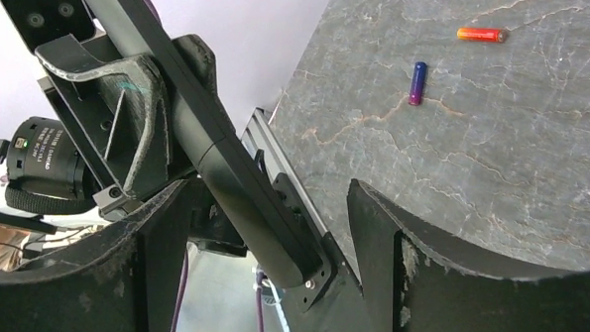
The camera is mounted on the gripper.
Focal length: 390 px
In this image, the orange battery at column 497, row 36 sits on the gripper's right.
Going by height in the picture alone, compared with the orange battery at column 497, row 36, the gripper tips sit lower.
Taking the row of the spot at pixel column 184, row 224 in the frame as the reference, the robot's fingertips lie above it.
